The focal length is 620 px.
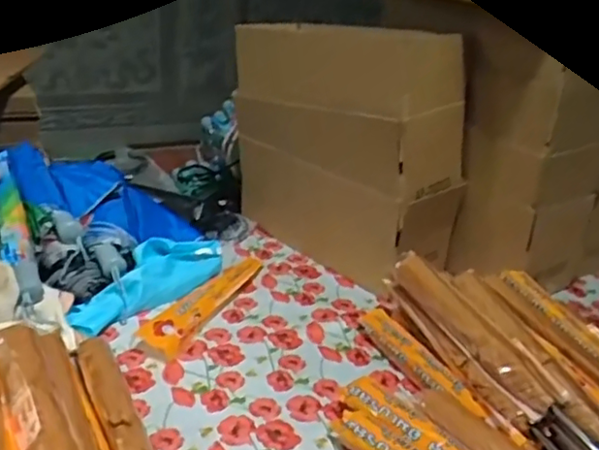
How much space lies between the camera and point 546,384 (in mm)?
771

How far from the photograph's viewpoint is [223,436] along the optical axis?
0.754m

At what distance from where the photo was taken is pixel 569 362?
83.2cm

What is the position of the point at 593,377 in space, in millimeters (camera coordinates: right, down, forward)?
(383, 199, 812)

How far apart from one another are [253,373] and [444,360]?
0.265 meters

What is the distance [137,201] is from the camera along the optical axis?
1.264 m

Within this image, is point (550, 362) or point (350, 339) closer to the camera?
point (550, 362)

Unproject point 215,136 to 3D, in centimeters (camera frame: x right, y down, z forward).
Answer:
(-22.7, -24.0, 168.5)

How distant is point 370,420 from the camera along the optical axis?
73.8 centimetres

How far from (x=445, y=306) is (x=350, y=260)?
30.8 cm

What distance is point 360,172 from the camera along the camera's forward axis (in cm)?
105.6

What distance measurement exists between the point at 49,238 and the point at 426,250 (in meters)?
0.653

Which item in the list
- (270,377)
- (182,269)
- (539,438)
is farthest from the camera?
(182,269)

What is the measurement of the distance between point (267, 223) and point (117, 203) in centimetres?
30.9

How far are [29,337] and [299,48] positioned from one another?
689 mm

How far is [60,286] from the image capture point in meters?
0.989

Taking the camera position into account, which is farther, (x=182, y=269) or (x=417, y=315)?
(x=182, y=269)

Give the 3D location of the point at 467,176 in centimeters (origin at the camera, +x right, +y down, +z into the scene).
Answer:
(28.4, -8.3, 105.1)

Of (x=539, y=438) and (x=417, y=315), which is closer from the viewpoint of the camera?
(x=539, y=438)

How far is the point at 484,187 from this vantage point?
102.8cm

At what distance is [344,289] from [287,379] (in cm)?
27.0

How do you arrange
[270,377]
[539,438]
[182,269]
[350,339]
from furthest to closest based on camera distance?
1. [182,269]
2. [350,339]
3. [270,377]
4. [539,438]

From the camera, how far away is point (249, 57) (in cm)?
118.4
